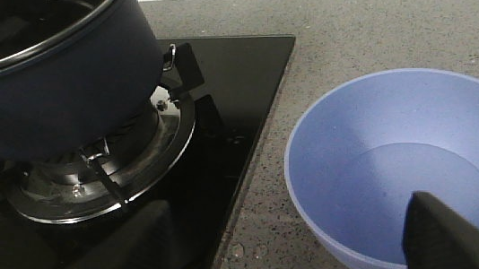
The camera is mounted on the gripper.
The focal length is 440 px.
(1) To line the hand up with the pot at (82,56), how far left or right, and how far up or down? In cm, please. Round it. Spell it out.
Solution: Thirteen centimetres to the left / zero centimetres up.
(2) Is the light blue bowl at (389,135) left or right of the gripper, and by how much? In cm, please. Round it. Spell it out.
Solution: Eight centimetres to the right.
